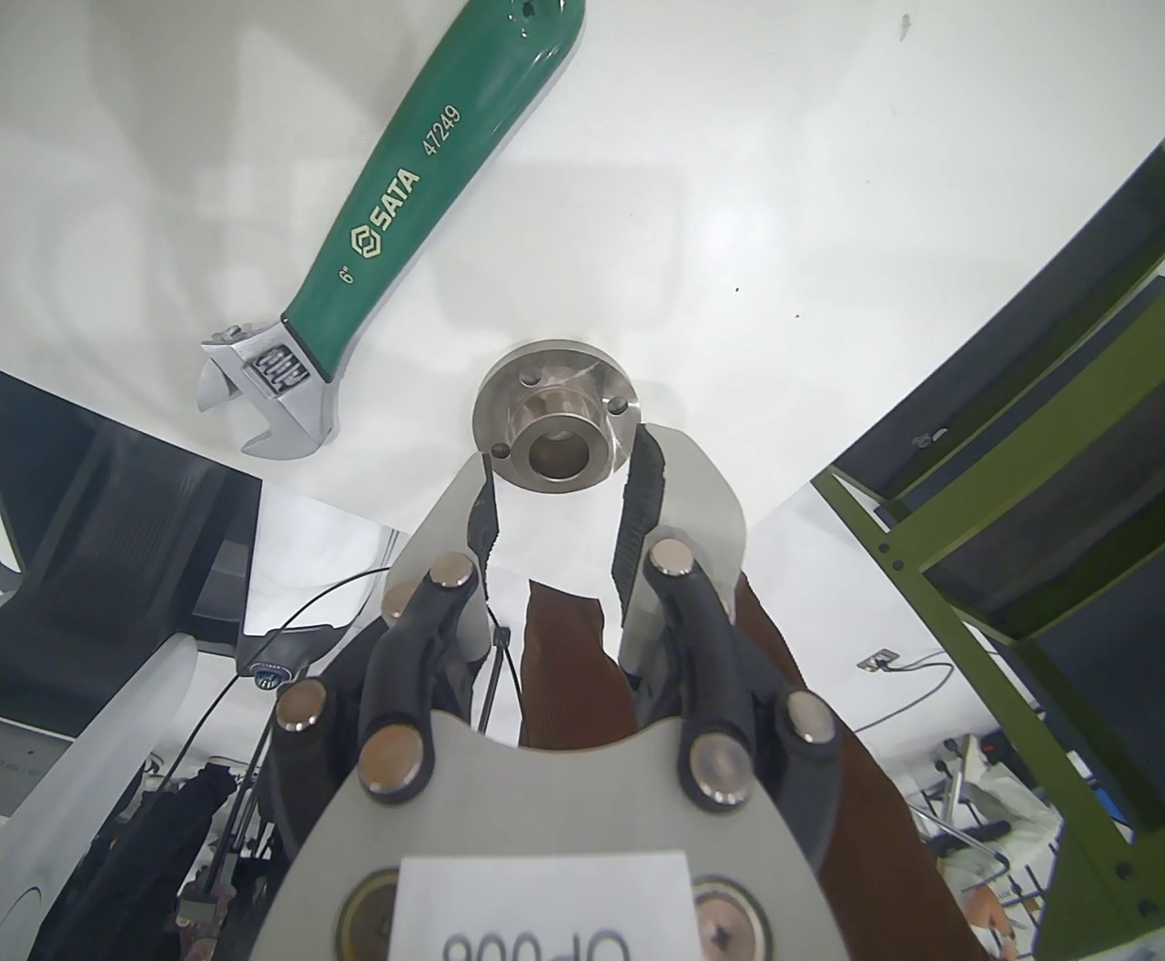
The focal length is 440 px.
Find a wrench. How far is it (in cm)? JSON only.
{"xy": [400, 209], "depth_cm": 10.1}
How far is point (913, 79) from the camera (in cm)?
9.5
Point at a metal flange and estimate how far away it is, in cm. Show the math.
Location: (554, 419)
Endpoints: (533, 492), (578, 342)
Size in pixels = sqrt((578 - 533)**2 + (492 - 342)**2) = 157 px
True size ~ 4.7 cm
Depth = focal length * true size / size in pixels = 440 * 4.7 / 157 = 13.2 cm
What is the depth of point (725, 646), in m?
0.072
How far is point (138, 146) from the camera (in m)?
0.095
